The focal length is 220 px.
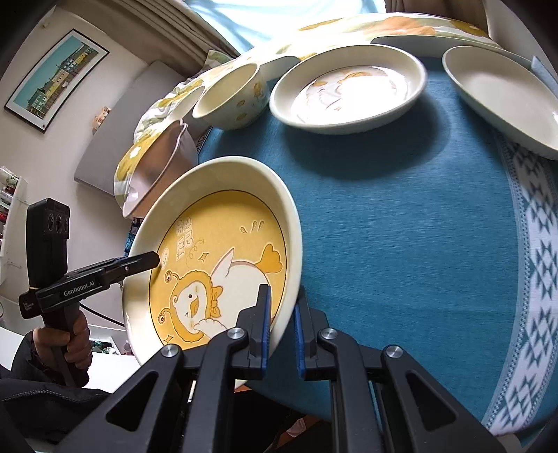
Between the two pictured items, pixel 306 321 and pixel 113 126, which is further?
pixel 113 126

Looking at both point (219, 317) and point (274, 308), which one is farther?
point (219, 317)

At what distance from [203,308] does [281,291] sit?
0.231 ft

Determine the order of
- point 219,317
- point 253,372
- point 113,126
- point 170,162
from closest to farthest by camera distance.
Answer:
point 253,372, point 219,317, point 170,162, point 113,126

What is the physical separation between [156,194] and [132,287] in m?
0.104

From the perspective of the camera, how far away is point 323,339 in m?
0.073

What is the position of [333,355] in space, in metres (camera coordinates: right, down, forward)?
(0.020, 0.043, 0.068)

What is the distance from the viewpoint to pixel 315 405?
10.3 centimetres

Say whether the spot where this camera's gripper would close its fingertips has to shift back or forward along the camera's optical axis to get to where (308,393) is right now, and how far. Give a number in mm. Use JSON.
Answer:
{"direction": "back", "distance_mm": 21}

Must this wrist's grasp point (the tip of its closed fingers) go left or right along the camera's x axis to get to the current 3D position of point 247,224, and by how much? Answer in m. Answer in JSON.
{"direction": "left", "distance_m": 0.023}

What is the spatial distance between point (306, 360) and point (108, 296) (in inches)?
53.88

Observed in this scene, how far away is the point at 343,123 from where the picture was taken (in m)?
0.134

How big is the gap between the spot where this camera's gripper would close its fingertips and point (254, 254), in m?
0.033

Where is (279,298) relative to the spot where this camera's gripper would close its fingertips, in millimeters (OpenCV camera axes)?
(-1, -1, -8)

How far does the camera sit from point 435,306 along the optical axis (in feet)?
0.295

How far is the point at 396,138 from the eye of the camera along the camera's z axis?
0.133 m

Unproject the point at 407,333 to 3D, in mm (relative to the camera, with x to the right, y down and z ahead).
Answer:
(70, 52, 93)

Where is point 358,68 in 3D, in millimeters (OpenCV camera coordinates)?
(90, -192, 173)

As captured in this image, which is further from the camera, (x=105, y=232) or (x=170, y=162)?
(x=105, y=232)

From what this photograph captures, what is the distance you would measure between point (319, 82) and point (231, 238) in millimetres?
200

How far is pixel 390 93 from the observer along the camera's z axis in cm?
14.5

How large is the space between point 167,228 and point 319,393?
0.192 meters

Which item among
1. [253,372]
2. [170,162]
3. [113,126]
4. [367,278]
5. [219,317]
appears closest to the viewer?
[253,372]

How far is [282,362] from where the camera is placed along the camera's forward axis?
0.125 metres

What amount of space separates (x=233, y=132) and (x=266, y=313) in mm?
234

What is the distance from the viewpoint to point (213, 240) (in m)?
0.162

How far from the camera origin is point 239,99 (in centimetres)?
18.9
